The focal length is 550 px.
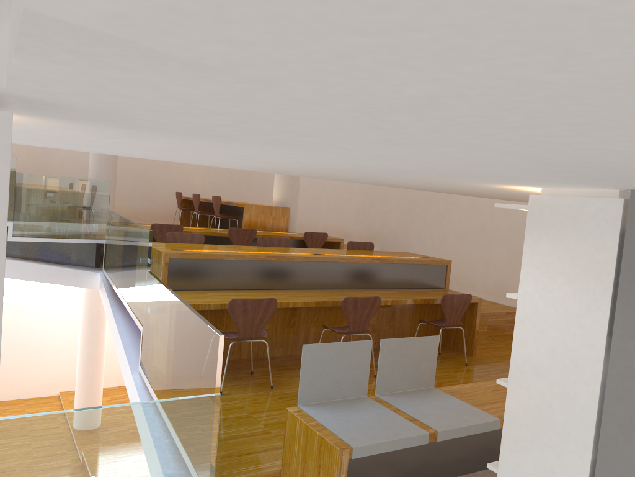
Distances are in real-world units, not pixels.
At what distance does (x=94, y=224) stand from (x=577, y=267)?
21.1ft

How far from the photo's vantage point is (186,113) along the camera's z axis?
87 cm

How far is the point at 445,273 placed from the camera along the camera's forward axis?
6045 millimetres

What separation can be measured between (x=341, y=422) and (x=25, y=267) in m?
5.36

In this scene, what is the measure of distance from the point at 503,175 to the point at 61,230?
6463mm

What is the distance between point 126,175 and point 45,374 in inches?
159

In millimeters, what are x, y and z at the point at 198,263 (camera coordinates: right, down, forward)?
(-989, 209, 4578)

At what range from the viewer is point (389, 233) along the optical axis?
9.24 meters

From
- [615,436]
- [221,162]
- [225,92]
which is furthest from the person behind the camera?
[221,162]

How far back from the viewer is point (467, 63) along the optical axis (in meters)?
0.44

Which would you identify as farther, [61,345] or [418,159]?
[61,345]

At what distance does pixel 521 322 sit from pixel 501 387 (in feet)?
5.87

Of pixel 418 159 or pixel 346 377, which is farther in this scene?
pixel 346 377

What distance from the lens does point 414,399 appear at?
3.19 m

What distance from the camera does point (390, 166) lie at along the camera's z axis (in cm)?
162

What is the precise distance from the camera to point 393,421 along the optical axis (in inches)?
111

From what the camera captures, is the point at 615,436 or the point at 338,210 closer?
the point at 615,436

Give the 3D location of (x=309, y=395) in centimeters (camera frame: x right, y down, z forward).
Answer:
(-4, 84, 296)

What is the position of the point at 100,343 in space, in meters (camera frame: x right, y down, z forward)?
(-3.55, 1.71, 8.99)

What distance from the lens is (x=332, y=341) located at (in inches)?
209

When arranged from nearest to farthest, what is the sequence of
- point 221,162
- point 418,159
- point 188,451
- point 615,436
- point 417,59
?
point 417,59 < point 418,159 < point 615,436 < point 221,162 < point 188,451

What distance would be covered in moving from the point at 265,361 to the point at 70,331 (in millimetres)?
7144

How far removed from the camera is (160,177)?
11.1 meters
